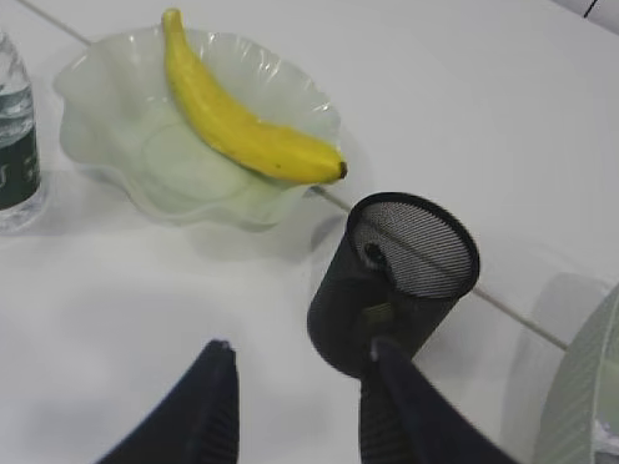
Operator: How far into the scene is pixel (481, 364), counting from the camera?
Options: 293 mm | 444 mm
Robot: 444 mm
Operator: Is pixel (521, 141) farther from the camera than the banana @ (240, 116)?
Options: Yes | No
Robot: Yes
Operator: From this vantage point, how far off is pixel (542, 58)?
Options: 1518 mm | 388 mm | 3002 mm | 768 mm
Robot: 768 mm
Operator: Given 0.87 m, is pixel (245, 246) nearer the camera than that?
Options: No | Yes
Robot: Yes
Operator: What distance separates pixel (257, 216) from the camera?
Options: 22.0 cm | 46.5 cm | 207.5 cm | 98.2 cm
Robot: 46.5 cm
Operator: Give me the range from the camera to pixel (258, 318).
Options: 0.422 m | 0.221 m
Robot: 0.422 m
